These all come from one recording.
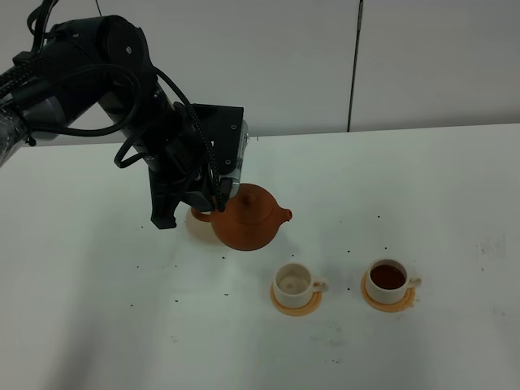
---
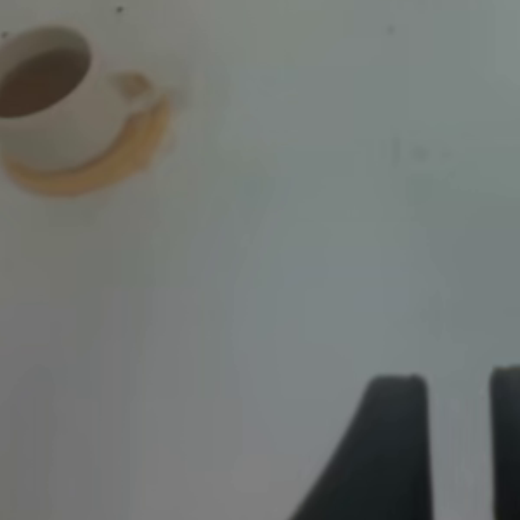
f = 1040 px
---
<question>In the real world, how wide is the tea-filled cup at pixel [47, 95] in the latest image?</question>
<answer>6.6 cm.</answer>
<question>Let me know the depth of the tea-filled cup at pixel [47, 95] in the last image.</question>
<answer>47.1 cm.</answer>
